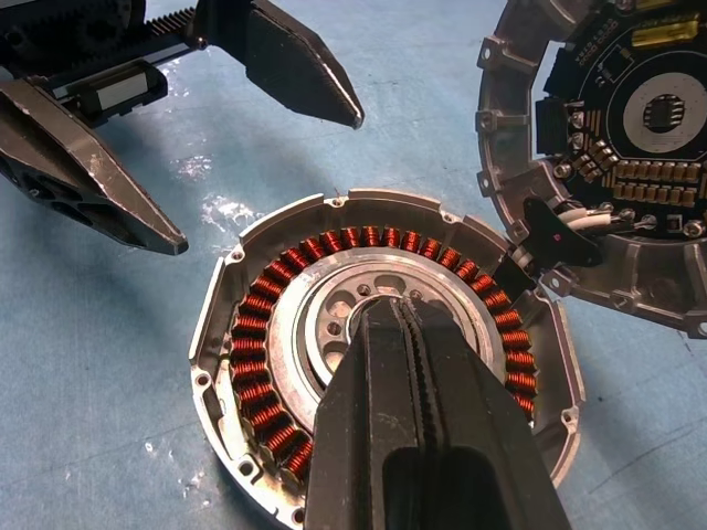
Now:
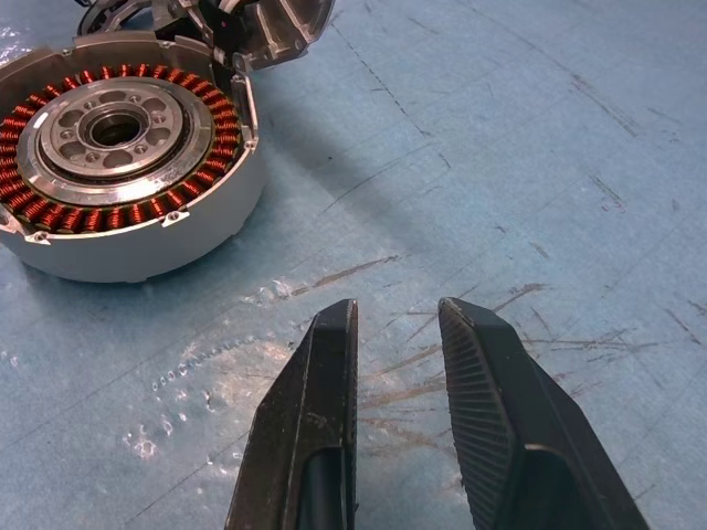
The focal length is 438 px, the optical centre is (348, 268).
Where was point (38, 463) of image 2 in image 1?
out of view
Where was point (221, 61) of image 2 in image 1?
[521, 264]
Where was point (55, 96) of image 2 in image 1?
[317, 259]
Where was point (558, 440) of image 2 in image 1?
on the gripper
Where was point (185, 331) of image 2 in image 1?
out of view
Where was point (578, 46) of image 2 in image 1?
out of view
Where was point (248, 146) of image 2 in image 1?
[565, 418]
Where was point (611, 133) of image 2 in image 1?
out of view
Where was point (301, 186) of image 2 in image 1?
hidden
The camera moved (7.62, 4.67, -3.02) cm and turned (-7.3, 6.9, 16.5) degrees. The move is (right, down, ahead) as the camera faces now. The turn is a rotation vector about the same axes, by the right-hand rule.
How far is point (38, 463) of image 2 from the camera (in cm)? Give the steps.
In image 1: out of view, so can't triangulate
Estimated depth ≈ 11.9 cm
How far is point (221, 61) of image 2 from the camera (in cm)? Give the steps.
In image 1: (521, 264)
Lens distortion: small
Corrected for the turn = (521, 264) rotated by (7.3, -6.9, -16.5) degrees = (450, 169)
Disparity in x = 450 - 221 = 229 px
Pixels from centre = 450 - 348 = 102 px
Depth = (focal length · move right - pixels from centre · move ahead) / disparity = (438 · 7.62 - 102 · (-3.02)) / 229 = (3337.56 - (-308.04)) / 229 = 3645.6 / 229 = 15.9 cm
